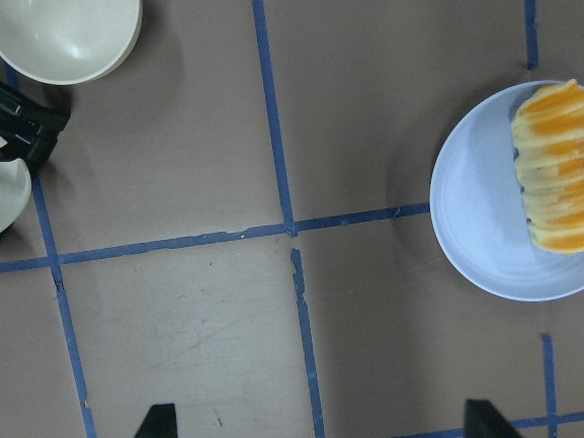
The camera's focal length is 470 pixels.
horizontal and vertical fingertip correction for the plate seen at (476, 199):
17.3 centimeters to the right; 6.7 centimeters up.
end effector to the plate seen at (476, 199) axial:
29.9 centimeters.
